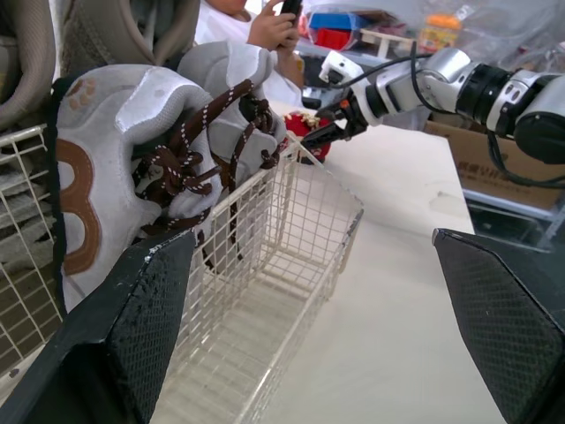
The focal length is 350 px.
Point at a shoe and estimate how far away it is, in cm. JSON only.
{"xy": [104, 31], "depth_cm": 18.1}
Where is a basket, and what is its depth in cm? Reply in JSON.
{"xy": [267, 267], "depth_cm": 36.8}
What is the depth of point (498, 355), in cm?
7.2
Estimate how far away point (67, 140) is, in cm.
14.9
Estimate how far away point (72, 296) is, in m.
0.17
